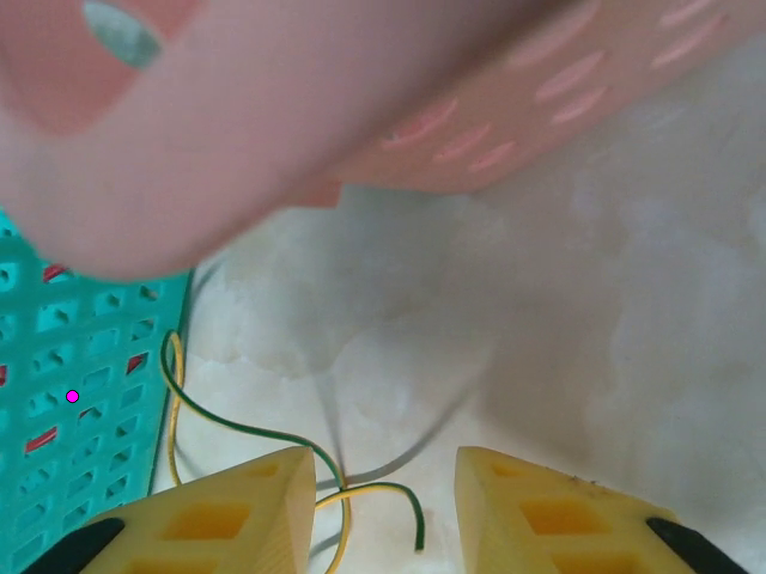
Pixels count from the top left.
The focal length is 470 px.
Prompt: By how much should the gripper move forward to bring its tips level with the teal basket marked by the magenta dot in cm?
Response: 2.0 centimeters

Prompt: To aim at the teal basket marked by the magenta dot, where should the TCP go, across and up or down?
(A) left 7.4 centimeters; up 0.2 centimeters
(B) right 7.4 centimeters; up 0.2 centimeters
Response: (A) left 7.4 centimeters; up 0.2 centimeters

